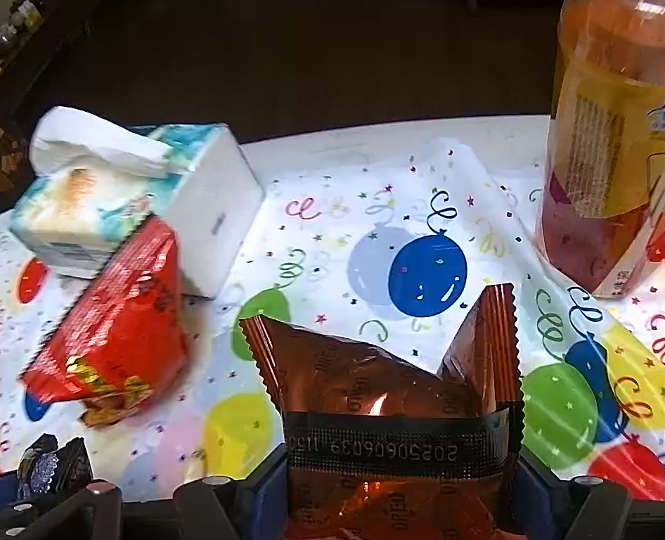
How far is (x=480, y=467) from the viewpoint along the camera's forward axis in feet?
0.351

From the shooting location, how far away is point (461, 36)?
1541mm

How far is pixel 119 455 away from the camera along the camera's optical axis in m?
0.281

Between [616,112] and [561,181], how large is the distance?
5.5cm

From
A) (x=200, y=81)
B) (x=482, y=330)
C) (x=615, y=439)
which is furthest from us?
(x=200, y=81)

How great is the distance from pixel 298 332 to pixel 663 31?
5.82 inches

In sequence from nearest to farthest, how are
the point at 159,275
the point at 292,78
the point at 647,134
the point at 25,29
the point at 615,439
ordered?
the point at 647,134 → the point at 615,439 → the point at 159,275 → the point at 292,78 → the point at 25,29

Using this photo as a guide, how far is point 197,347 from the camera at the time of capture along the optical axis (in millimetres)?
304

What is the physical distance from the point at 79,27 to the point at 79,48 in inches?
4.71

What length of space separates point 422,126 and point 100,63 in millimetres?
2470

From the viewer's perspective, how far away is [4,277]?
1.351 ft

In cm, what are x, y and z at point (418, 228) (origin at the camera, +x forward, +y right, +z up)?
(30.3, 4.9, 2.5)

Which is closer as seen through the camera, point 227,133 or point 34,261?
point 227,133

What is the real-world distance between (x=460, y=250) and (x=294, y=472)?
0.641 feet

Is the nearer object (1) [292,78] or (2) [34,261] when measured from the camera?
(2) [34,261]

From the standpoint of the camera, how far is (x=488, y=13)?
5.194 feet

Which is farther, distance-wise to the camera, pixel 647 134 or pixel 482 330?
pixel 647 134

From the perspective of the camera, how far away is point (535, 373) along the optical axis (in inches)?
9.31

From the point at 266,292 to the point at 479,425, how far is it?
0.700 ft

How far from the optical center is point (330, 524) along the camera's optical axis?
0.380ft

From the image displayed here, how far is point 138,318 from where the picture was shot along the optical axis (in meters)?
0.249

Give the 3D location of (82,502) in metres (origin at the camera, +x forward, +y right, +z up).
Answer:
(0.079, -0.046, -0.039)

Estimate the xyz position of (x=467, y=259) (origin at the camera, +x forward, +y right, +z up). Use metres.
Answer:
(0.282, 0.073, 0.006)
